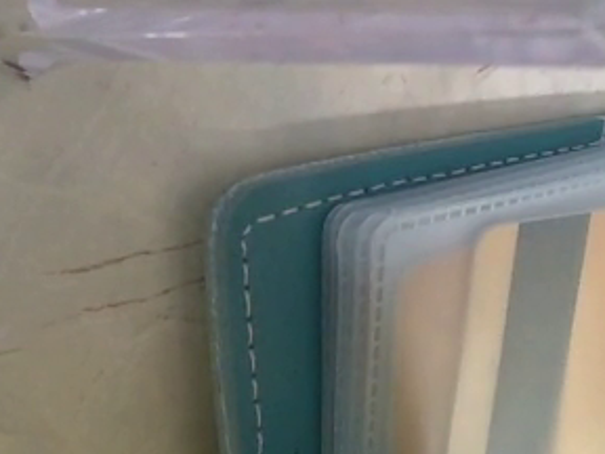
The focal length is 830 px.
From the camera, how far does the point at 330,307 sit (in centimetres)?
8.4

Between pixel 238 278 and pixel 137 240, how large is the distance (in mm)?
10

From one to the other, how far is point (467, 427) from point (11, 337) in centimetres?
5.1

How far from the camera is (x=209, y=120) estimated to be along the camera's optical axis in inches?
3.06

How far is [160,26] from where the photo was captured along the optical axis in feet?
0.226

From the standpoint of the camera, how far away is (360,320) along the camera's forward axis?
0.082 metres

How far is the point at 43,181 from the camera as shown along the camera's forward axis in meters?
0.071

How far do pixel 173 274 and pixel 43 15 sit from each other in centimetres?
2.7

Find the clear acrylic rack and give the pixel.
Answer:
[293,5]

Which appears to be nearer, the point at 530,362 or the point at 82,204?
the point at 82,204

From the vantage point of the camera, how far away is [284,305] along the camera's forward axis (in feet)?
0.268

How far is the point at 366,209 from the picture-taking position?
0.269 ft

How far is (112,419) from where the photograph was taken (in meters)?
0.082

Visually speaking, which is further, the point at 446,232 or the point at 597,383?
the point at 597,383

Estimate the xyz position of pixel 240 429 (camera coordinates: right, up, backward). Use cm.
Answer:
(-0.6, -2.0, -8.3)

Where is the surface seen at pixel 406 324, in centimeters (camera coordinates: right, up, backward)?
(1.1, -1.0, -8.5)

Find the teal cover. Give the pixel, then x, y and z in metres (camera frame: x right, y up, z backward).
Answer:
[282,320], at (-0.002, -0.009, -0.082)
